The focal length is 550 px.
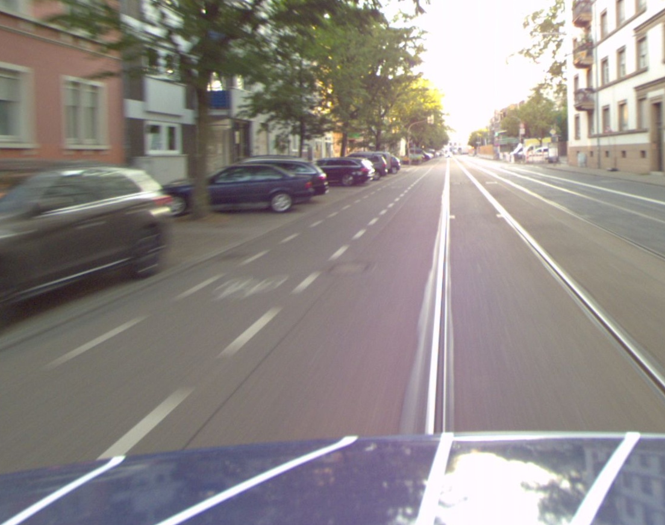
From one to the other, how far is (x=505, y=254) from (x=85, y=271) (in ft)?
18.3

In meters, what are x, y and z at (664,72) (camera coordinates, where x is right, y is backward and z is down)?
(15.78, -22.42, -8.79)

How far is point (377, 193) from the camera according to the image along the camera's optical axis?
75.4 ft

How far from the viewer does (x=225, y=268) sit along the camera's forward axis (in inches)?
378

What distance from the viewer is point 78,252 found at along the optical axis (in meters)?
6.81

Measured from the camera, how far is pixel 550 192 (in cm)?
1929

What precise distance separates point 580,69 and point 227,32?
34701mm

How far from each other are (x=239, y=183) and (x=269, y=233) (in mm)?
4478

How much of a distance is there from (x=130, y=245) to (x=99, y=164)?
1191 centimetres

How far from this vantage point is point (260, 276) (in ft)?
28.2

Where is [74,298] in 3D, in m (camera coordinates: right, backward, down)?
(-3.02, -7.81, 0.35)

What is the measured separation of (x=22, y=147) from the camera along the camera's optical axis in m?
15.5

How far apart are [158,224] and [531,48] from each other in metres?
47.5

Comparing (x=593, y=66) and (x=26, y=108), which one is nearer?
(x=26, y=108)

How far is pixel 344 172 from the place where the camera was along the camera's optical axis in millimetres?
27046

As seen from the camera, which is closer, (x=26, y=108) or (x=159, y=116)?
(x=26, y=108)

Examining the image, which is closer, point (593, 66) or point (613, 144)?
point (613, 144)

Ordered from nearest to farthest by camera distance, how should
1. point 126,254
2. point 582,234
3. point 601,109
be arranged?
point 126,254, point 582,234, point 601,109

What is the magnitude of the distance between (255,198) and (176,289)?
761 cm

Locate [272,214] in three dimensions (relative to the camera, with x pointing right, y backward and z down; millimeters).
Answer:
(-1528, -16513, -1460)

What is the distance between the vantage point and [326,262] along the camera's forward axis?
9126 mm

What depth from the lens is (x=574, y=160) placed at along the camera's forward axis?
138ft

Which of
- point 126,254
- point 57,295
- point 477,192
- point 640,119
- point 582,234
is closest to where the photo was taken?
point 57,295
